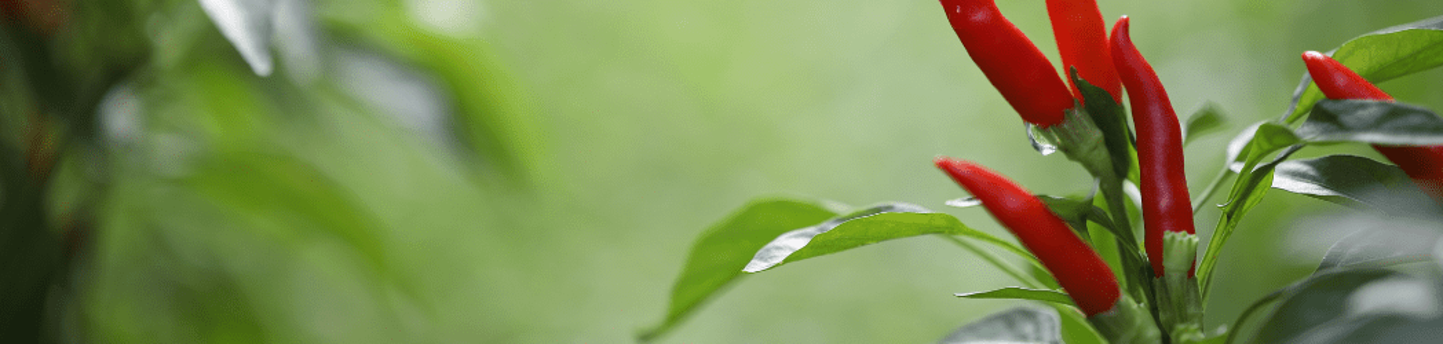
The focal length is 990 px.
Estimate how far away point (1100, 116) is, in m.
0.195
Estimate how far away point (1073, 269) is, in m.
0.196
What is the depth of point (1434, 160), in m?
0.185
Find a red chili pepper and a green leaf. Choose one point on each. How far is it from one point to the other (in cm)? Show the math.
Red chili pepper: at (1153, 146), depth ~ 19.6 cm
Green leaf: at (865, 235), depth ~ 20.5 cm
Gap in the image plane ~ 5.9 cm
Depth gap = 20.5 - 19.6 = 0.9 cm
Total distance = sqrt(gap in the image plane**2 + depth gap**2) = sqrt(5.9**2 + 0.9**2) = 6.0 cm
